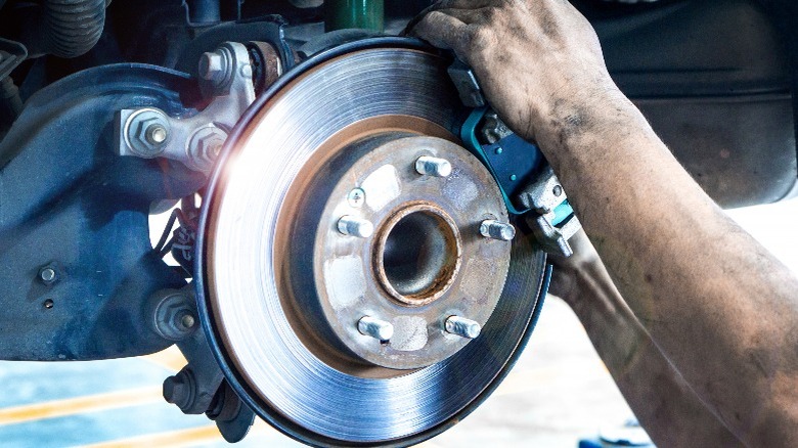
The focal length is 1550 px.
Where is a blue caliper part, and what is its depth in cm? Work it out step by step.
Position in the image: (508, 164)
Edge pixels: (466, 119), (565, 220)
Apparent size = sqrt((565 - 466)^2 + (220 - 119)^2) = 141 px
Real size: about 10.5 cm
Distance from the camera = focal length * real size / apparent size = 1550 * 10.5 / 141 = 115.4 cm
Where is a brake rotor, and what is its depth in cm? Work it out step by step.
Position in the image: (360, 253)
Edge pixels: (342, 47), (379, 443)
Apparent size = sqrt((379 - 342)^2 + (443 - 47)^2) = 398 px
Real size: about 27.8 cm
Distance from the camera = focal length * real size / apparent size = 1550 * 27.8 / 398 = 108.3 cm
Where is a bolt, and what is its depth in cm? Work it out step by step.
Position in the image: (147, 132)
Edge pixels: (146, 158), (149, 108)
Apparent size = sqrt((149 - 146)^2 + (158 - 108)^2) = 50 px
Real size: about 3.5 cm
Distance from the camera = focal length * real size / apparent size = 1550 * 3.5 / 50 = 108.5 cm
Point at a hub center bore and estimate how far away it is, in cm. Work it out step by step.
Position in the image: (417, 254)
Edge pixels: (408, 305), (428, 203)
Apparent size = sqrt((428 - 408)^2 + (305 - 203)^2) = 104 px
Real size: about 7.4 cm
Distance from the camera = focal length * real size / apparent size = 1550 * 7.4 / 104 = 110.3 cm
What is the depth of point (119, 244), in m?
1.187
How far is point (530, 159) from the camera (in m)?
1.154
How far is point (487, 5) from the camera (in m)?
1.114
